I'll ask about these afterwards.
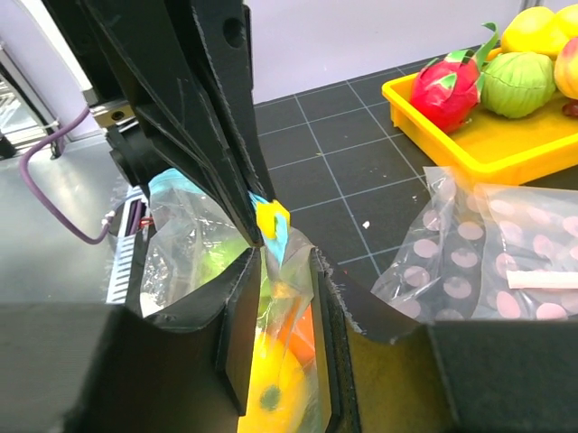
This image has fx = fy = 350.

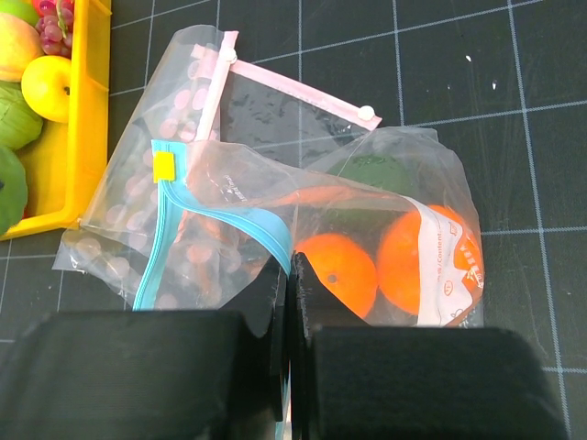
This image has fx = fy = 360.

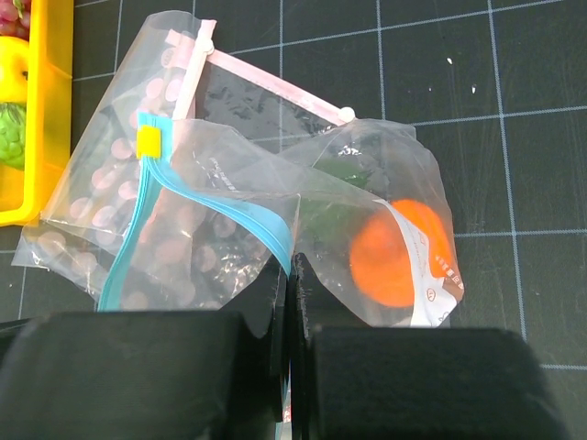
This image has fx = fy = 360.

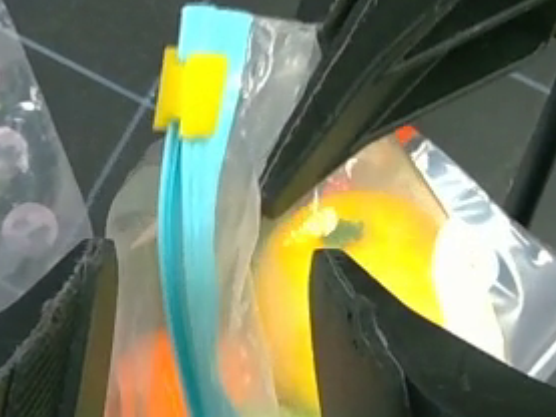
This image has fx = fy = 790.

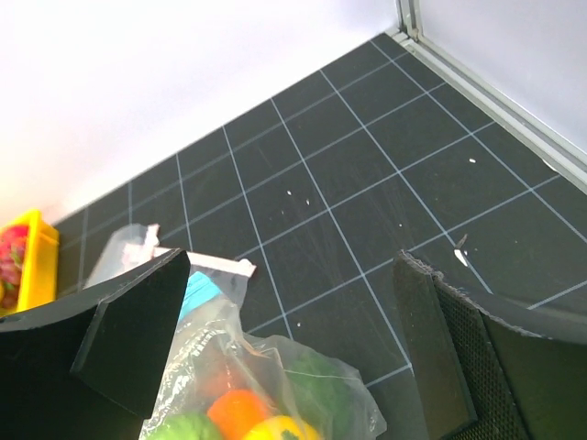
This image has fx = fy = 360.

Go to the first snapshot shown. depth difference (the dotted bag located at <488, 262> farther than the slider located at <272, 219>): 22 cm
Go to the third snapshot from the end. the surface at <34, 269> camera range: 42 cm
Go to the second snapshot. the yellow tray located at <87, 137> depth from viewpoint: 42 cm
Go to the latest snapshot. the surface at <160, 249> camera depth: 56 cm
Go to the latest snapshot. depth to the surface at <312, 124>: 58 cm
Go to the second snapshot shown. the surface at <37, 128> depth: 48 cm
